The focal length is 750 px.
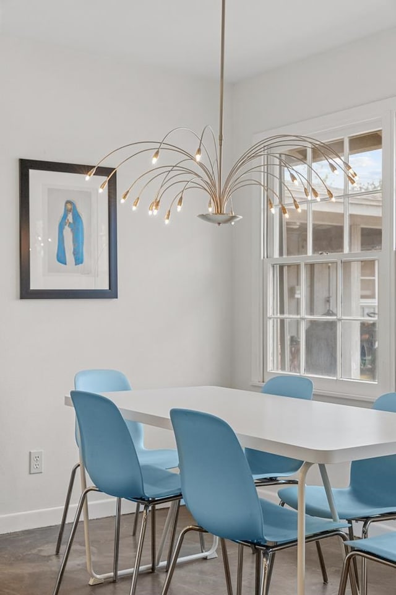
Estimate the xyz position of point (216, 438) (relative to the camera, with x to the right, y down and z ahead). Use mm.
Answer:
(61, 456, 2439)

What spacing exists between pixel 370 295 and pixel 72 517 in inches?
87.4

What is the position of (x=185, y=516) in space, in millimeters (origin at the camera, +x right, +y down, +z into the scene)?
(-80, 1370, 4711)

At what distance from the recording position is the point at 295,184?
191 inches

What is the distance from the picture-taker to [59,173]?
14.9 feet

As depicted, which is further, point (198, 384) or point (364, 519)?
point (198, 384)

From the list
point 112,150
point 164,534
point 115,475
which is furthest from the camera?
point 112,150

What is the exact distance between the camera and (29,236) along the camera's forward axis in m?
4.43

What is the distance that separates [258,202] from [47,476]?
7.37 feet

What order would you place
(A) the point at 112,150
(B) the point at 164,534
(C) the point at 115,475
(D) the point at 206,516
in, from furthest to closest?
(A) the point at 112,150 > (B) the point at 164,534 > (C) the point at 115,475 > (D) the point at 206,516

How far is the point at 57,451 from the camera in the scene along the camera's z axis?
4.52 metres

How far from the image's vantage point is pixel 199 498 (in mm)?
2574

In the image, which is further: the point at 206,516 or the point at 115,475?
the point at 115,475

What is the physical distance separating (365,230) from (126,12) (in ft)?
5.89

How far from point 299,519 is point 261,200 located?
307 centimetres

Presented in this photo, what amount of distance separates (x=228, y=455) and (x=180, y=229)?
9.29 ft

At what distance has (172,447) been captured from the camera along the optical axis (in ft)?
16.8

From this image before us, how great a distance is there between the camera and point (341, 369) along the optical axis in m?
4.47

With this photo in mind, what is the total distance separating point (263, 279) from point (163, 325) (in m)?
0.74

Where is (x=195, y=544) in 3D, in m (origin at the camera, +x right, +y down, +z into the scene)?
(-0.02, 1.36, 4.13)

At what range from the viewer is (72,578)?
3561 millimetres

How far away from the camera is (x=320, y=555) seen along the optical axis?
3.50 m

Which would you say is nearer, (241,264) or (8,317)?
(8,317)
